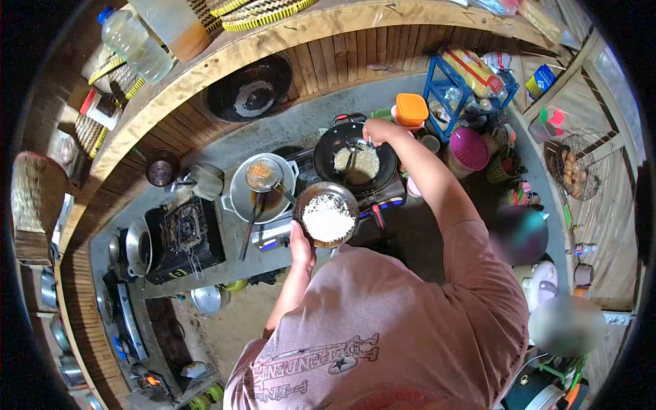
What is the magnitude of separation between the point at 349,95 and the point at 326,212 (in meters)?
0.579

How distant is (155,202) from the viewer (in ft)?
3.369

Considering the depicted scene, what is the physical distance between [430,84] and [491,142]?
40.5 cm

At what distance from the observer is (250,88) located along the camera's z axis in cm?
50.5

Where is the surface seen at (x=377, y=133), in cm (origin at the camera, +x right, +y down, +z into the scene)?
(12.5, -21.6, 53.1)

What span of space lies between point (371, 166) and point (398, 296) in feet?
2.101

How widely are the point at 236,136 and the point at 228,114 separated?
27.5 cm

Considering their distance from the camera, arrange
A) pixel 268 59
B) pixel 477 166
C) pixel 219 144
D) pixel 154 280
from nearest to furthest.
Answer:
pixel 268 59, pixel 477 166, pixel 219 144, pixel 154 280

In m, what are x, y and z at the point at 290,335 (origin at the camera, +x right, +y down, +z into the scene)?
(-0.064, 0.190, 0.282)

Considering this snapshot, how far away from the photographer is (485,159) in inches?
29.59

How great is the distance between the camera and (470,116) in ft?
2.669

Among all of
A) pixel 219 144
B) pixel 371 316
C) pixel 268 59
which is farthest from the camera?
pixel 219 144

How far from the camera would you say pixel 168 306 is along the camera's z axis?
5.450ft

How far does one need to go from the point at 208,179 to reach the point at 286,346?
981 mm

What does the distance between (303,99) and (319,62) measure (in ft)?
0.629

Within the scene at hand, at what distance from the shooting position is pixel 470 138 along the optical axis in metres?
0.768

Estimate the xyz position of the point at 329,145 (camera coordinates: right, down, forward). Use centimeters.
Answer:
(-0.8, -27.3, 81.4)

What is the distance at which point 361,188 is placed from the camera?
768 mm

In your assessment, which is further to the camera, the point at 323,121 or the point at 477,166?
the point at 323,121

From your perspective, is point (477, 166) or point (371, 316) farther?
point (477, 166)

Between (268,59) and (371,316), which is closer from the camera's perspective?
(371,316)

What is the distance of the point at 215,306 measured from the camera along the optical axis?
1.439 meters

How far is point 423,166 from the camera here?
435 millimetres
